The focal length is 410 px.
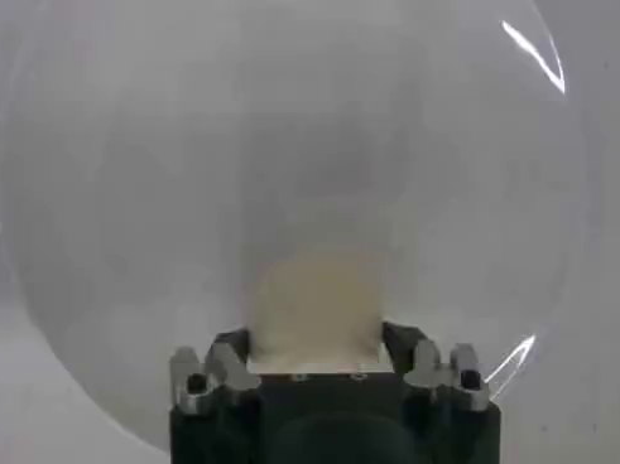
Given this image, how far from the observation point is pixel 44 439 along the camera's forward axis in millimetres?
211

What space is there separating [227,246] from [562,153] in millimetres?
208

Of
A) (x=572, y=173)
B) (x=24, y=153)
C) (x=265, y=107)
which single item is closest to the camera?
(x=24, y=153)

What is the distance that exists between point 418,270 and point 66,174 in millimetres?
198

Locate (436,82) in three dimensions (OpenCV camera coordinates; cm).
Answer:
(7.4, -8.7, 24.3)

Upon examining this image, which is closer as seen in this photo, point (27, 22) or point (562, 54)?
point (27, 22)

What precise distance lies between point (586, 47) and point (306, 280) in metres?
0.244

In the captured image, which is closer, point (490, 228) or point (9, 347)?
point (9, 347)

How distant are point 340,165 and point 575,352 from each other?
209 mm

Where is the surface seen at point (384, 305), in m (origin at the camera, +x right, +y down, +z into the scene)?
(0.044, 0.044, 0.246)

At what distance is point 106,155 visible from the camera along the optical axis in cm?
20.3

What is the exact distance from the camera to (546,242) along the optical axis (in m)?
0.262

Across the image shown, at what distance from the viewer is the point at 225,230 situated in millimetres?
222

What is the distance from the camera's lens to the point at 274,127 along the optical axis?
22.6 centimetres

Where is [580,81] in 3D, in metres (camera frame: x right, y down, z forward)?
(0.177, -0.099, 0.273)

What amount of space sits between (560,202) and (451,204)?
7.1cm

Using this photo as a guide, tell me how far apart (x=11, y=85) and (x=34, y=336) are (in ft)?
0.405

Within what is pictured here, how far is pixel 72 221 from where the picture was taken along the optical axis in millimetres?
198

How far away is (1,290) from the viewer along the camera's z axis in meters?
0.204

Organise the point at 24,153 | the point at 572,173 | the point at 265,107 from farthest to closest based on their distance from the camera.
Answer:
the point at 572,173
the point at 265,107
the point at 24,153

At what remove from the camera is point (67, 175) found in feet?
0.643

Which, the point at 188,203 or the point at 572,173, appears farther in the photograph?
the point at 572,173

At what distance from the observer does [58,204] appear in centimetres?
19.5
